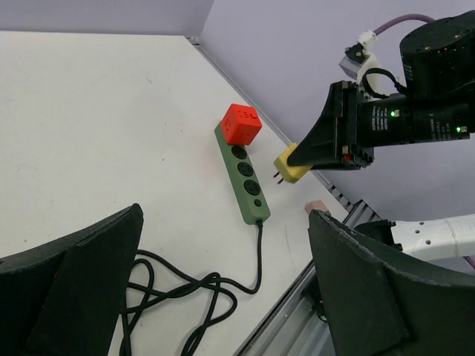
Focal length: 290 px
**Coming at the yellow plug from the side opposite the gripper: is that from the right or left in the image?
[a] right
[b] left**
a

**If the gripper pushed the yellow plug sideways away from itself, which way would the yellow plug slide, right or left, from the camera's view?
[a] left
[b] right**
b

